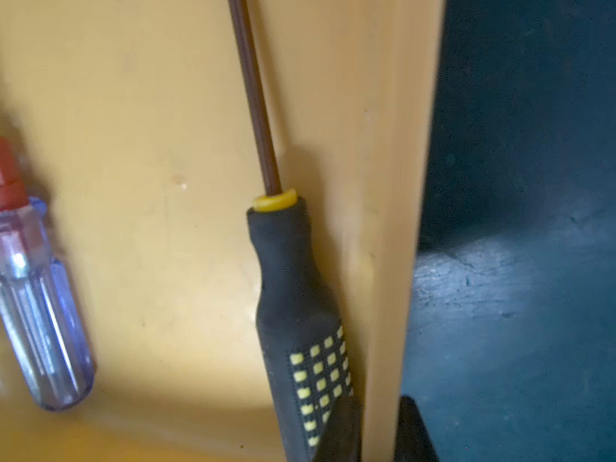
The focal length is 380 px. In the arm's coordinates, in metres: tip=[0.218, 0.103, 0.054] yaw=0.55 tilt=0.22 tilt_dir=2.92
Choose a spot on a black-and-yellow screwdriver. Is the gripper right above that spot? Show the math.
Black-and-yellow screwdriver: pixel (298, 318)
Where the gripper would land: (376, 426)
Error right in the picture ≈ -0.027 m
Error up in the picture ≈ 0.011 m
Picture right, in the arm's axes = (cos(yaw), sin(yaw)) = (cos(0.55), sin(0.55)) = (0.853, 0.523)
Picture up, in the arm's axes = (-sin(yaw), cos(yaw)) = (-0.523, 0.853)
Move = error right × picture right + error up × picture up = -0.027 × (0.853, 0.523) + 0.011 × (-0.523, 0.853) = (-0.029, -0.005) m
Goal = tip + move = (0.218, 0.103) + (-0.029, -0.005) = (0.189, 0.098) m
Distance to move = √((-0.029)² + (-0.005)²) = 0.029 m
Lined up (within 0.02 m)? 0.029 ≥ 0.02, so no
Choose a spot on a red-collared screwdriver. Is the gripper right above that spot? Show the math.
Red-collared screwdriver: pixel (13, 248)
Where the gripper would land: (376, 426)
Error right in the picture ≈ -0.140 m
Error up in the picture ≈ 0.021 m
Picture right, in the arm's axes = (cos(yaw), sin(yaw)) = (cos(0.55), sin(0.55)) = (0.853, 0.523)
Picture up, in the arm's axes = (-sin(yaw), cos(yaw)) = (-0.523, 0.853)
Move = error right × picture right + error up × picture up = -0.140 × (0.853, 0.523) + 0.021 × (-0.523, 0.853) = (-0.130, -0.055) m
Goal = tip + move = (0.218, 0.103) + (-0.130, -0.055) = (0.088, 0.048) m
Distance to move = √((-0.130)² + (-0.055)²) = 0.141 m
Lined up (within 0.02 m)? 0.141 ≥ 0.02, so no
